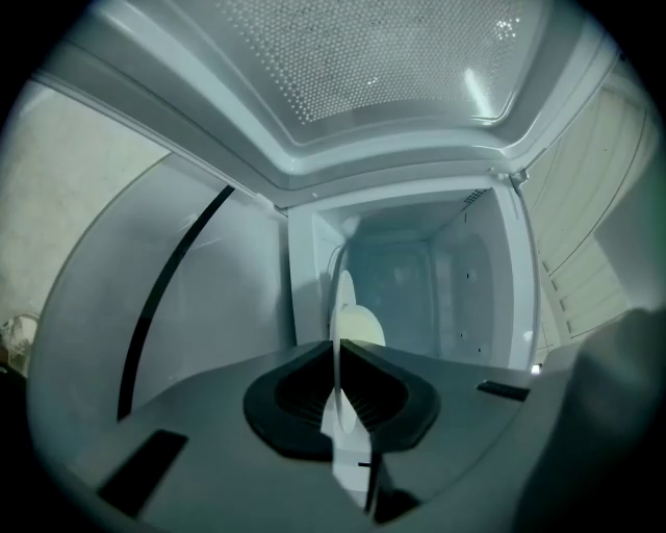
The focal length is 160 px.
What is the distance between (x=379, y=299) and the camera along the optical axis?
345mm

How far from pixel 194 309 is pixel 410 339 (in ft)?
1.26

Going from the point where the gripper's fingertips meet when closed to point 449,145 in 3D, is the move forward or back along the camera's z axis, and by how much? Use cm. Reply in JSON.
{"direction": "back", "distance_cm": 3.5}

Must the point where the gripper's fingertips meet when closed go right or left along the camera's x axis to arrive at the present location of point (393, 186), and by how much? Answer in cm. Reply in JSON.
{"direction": "right", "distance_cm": 4.5}

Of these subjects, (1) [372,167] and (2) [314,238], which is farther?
(2) [314,238]

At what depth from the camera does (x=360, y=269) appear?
1.163ft

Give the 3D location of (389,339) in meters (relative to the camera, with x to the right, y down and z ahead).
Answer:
(0.129, 0.173, 0.332)

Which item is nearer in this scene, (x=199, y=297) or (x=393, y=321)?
(x=199, y=297)

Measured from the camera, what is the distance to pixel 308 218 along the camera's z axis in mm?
154

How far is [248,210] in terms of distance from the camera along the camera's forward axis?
5.24 inches

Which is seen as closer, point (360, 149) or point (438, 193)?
point (360, 149)

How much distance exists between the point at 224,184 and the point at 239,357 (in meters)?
0.14

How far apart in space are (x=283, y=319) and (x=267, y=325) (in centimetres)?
2.4

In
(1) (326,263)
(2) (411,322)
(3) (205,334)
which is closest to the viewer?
(3) (205,334)

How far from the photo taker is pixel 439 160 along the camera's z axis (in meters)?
0.09

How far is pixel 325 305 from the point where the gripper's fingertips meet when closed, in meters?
0.05

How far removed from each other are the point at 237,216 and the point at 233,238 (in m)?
0.02

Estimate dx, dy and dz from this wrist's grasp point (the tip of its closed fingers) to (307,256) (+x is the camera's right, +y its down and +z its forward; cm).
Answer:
(-3.4, -6.2, 4.4)

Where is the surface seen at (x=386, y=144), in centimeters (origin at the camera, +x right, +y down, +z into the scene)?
(3.6, -8.2, 8.8)

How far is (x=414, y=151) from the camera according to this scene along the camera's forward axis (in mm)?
87

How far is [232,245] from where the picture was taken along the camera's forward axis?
0.380 ft

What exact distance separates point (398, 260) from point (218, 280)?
332 mm

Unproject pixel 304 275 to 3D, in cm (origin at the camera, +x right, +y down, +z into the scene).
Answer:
(-2.9, 1.0, 15.5)

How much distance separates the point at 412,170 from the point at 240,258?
0.16 m

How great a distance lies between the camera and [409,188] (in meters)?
0.12

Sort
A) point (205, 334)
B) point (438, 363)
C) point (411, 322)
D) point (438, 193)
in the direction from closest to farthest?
point (438, 363) → point (205, 334) → point (438, 193) → point (411, 322)

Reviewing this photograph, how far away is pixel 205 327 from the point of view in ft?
0.28
